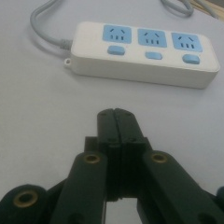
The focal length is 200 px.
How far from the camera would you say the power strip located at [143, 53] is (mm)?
226 mm from the camera.
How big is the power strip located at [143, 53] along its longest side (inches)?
Around 6.5 in, longest side.
